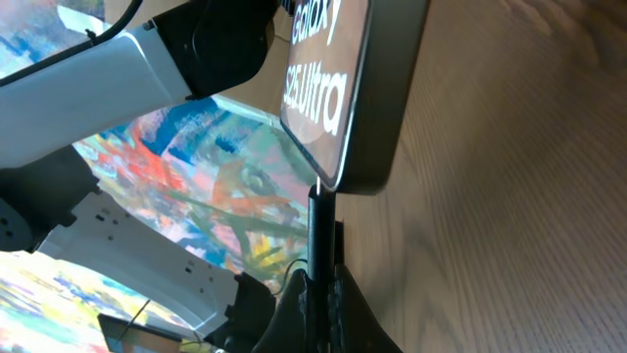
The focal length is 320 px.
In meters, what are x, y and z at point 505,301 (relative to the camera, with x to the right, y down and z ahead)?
(0.133, 0.087, 0.216)

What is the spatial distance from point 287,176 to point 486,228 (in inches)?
30.49

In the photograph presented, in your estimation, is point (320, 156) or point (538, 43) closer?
point (320, 156)

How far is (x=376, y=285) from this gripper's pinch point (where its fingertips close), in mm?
318

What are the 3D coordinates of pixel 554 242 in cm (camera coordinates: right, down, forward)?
(15.3, 4.3, 19.7)

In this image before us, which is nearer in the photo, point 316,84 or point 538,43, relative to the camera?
point 316,84

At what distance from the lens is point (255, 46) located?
0.704ft

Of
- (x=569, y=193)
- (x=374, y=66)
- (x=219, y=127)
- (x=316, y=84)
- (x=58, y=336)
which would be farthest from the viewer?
(x=58, y=336)

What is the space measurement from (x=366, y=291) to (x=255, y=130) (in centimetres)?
60.9

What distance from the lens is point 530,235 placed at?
0.702 ft

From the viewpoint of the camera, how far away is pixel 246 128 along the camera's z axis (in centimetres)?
89.7

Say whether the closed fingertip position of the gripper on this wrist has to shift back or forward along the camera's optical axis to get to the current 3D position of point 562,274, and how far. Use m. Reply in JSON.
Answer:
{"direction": "forward", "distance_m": 0.091}

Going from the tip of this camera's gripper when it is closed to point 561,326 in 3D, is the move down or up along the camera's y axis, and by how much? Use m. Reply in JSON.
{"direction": "down", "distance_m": 0.051}

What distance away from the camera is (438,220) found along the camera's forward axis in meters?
0.315

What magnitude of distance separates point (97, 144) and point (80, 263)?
82.4 centimetres

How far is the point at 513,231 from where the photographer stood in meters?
0.228

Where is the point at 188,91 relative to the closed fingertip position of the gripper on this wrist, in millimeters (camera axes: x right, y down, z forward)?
(-86, -93, 129)

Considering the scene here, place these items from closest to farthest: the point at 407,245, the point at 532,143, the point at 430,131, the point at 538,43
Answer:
the point at 532,143 < the point at 538,43 < the point at 407,245 < the point at 430,131

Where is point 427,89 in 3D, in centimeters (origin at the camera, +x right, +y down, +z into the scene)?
(15.8, -11.4, 42.8)

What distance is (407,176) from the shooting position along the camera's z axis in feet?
1.326

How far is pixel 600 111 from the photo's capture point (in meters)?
0.197

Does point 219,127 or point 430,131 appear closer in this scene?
point 430,131

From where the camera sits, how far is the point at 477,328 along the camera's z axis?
9.03 inches

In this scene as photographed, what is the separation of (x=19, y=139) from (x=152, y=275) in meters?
0.164

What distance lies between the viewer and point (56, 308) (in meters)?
1.733

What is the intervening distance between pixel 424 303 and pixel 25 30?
40.44 inches

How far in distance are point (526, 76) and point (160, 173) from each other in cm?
101.7
